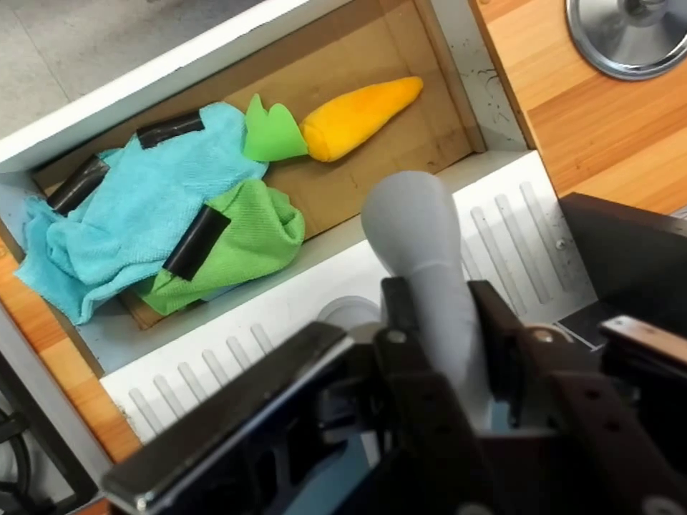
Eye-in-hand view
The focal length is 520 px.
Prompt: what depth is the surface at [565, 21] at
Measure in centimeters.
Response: 32.7 cm

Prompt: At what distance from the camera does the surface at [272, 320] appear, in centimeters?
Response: 36.0 cm

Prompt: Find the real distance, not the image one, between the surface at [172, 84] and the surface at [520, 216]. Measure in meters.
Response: 0.257 m

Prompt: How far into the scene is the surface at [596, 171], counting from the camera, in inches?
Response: 13.8 in

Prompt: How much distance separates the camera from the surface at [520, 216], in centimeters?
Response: 35.3 cm

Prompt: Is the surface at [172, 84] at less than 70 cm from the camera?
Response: Yes

